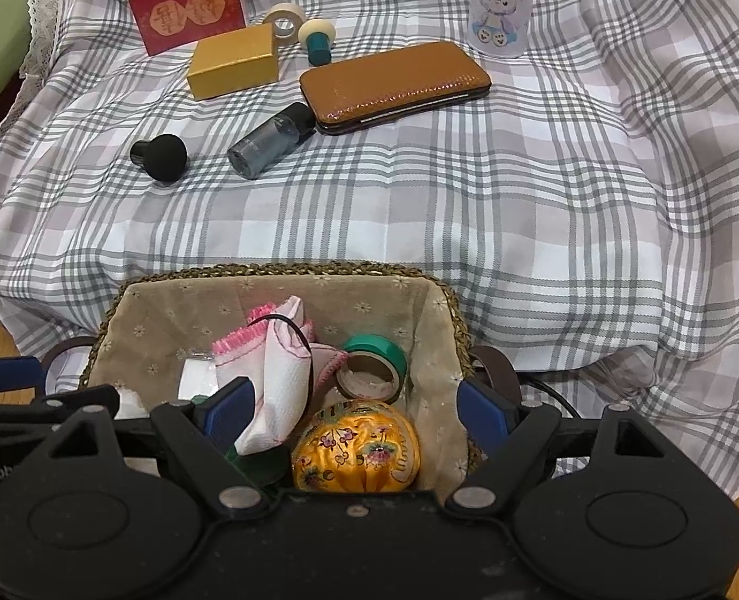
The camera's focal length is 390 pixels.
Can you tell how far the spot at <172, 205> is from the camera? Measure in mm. about 263mm
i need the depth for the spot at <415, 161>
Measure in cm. about 25.8cm
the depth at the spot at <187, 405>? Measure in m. about 0.092m
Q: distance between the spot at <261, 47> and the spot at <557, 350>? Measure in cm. about 36.1cm
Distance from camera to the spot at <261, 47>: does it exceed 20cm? yes
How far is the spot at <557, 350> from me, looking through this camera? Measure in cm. about 23.4cm
